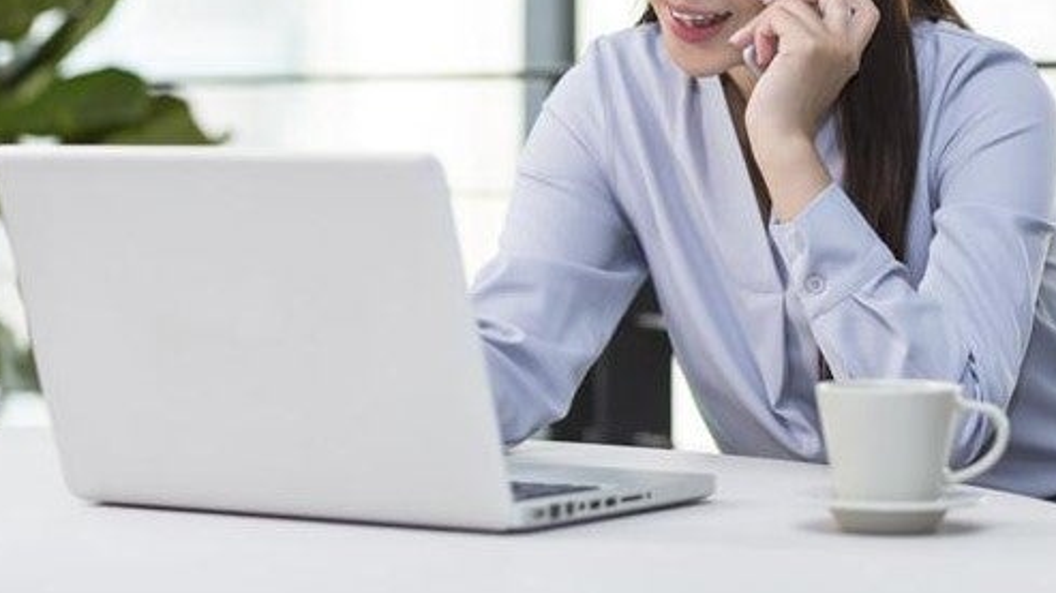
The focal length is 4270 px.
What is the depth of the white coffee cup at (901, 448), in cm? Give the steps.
Edges: (821, 435), (1010, 435)
Real size ≈ 10.7 cm
Apparent size = 1010 − 821 = 189 px
Depth = focal length × real size ÷ apparent size = 4270 × 10.7 ÷ 189 = 241.7 cm
